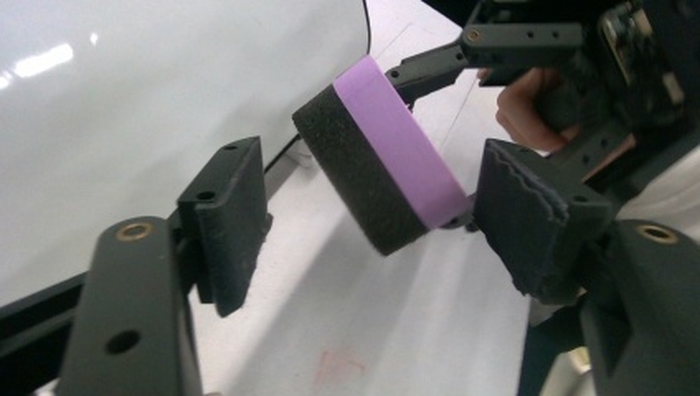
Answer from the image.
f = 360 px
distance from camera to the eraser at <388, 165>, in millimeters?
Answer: 97 mm
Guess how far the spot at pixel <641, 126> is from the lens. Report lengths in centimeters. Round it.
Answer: 14 cm
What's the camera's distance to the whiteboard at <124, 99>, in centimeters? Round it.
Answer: 13 cm
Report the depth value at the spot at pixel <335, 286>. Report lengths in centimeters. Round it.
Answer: 21 cm
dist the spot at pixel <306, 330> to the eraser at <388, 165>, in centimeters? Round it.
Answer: 13 cm
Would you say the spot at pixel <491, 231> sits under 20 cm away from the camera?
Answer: yes
